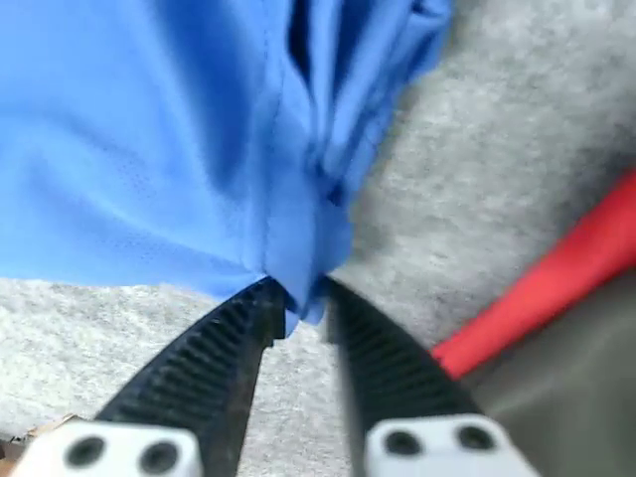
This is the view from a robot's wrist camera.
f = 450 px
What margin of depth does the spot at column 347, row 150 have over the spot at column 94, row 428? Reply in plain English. 3.7 cm farther.
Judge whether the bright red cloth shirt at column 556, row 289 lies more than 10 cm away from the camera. yes
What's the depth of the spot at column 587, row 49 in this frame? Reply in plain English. Approximately 10.4 cm.
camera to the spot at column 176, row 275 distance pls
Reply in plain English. Close to 15.0 cm.
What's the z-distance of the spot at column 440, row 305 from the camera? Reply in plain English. 15.6 cm or so.
